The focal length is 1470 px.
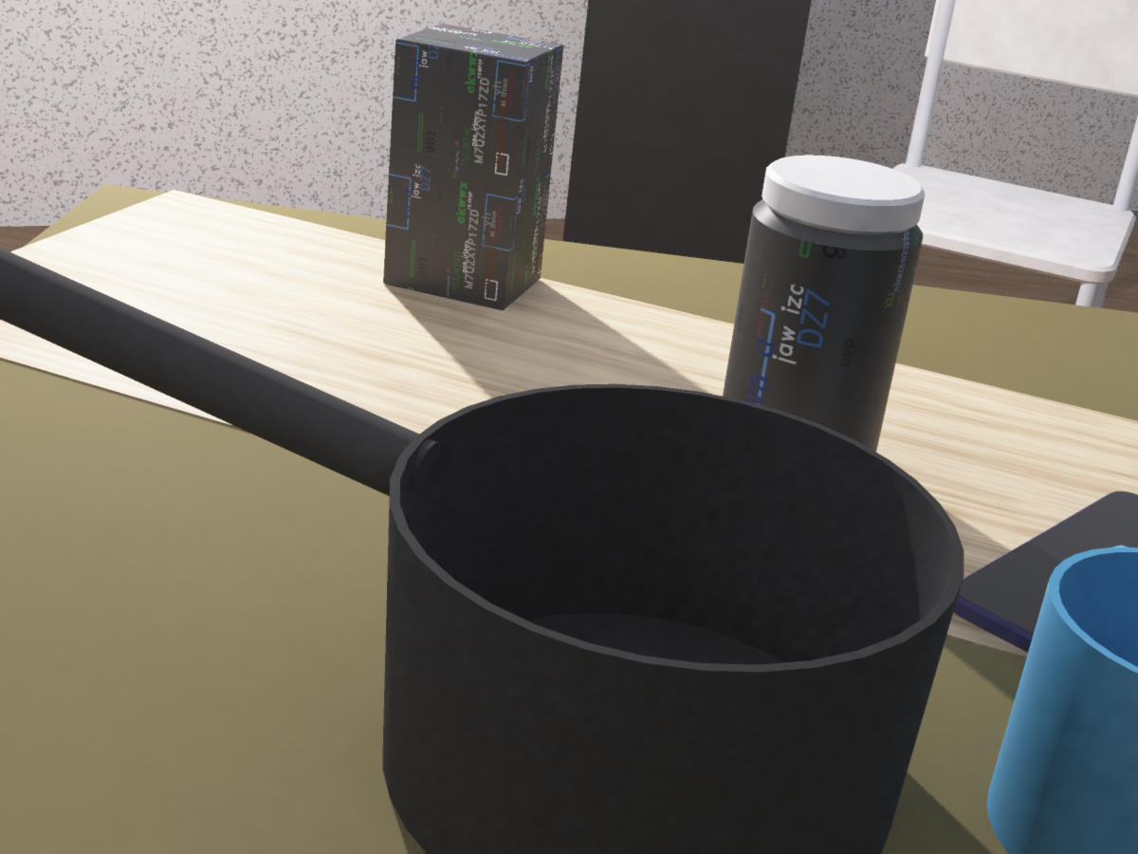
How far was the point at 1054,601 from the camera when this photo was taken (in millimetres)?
433

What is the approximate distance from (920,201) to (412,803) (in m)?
0.334

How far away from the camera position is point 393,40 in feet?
11.160

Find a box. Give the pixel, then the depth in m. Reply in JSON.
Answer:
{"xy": [470, 163], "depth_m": 0.791}

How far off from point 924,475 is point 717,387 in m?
0.121

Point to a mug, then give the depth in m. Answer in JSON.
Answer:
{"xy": [1075, 717], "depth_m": 0.422}

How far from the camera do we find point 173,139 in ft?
10.916

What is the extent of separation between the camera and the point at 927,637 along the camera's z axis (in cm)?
39.2

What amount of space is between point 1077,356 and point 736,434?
1.367 feet

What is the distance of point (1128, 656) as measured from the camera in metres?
0.483

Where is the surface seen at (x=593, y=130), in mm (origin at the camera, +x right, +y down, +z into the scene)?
(53, -653, 3230)

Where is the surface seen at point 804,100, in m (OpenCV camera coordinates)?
(0.618, -0.857, 3.847)

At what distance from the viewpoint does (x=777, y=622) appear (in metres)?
0.527

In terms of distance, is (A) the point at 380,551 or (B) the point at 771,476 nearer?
(B) the point at 771,476

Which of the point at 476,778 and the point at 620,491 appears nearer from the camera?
the point at 476,778

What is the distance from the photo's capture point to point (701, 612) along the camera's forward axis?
542mm

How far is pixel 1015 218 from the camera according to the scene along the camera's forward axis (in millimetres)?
2507

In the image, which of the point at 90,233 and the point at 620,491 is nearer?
the point at 620,491

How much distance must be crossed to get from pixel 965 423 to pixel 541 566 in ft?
1.006
